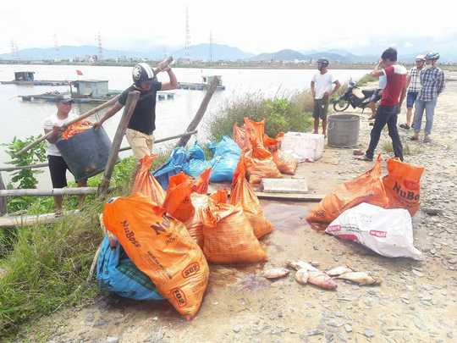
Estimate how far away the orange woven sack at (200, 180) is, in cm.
334.4
